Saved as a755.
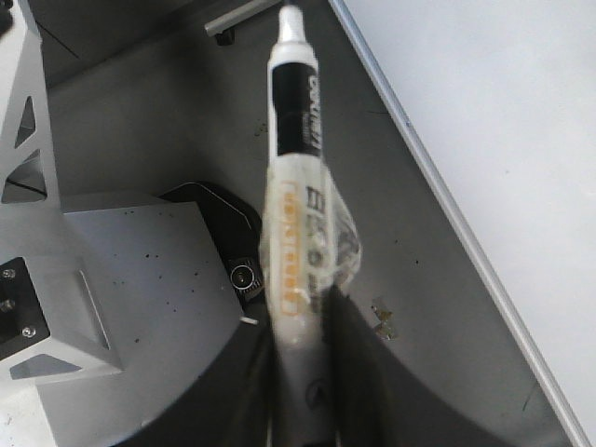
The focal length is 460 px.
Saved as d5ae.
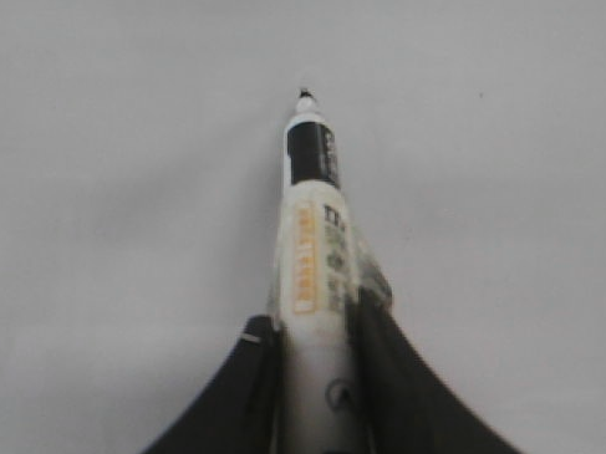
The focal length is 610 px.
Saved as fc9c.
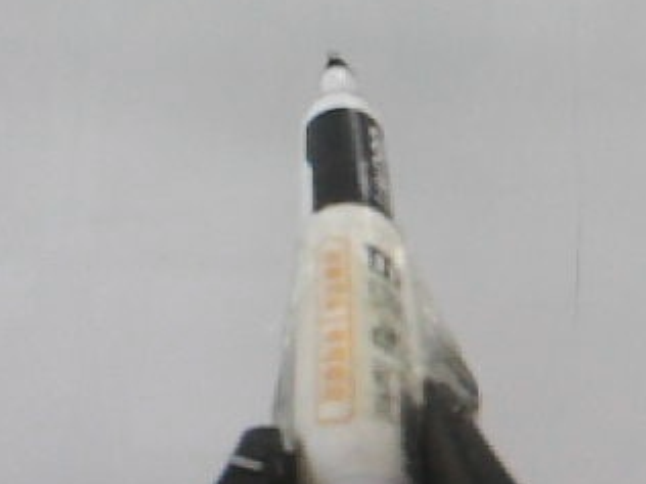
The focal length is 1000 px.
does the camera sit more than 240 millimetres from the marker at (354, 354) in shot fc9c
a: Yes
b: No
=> b
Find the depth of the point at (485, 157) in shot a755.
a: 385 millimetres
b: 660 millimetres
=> a
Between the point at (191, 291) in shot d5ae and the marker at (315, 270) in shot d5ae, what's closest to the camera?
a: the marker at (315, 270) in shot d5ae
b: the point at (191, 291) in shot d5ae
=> a
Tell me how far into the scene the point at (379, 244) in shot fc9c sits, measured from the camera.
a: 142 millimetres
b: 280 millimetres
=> a
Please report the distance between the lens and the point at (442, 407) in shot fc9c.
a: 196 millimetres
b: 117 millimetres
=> b
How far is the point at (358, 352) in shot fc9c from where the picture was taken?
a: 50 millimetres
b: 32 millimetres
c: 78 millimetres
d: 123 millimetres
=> d
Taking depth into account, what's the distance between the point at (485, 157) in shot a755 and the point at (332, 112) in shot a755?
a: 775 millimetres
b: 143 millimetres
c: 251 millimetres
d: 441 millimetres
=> a
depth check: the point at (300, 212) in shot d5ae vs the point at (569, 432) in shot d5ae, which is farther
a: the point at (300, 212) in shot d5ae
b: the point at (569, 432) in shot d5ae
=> b
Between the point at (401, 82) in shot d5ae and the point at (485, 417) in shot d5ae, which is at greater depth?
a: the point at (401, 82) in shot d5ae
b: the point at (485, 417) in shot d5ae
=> b
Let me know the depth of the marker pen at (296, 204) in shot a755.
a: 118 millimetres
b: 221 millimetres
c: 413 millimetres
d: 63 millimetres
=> a
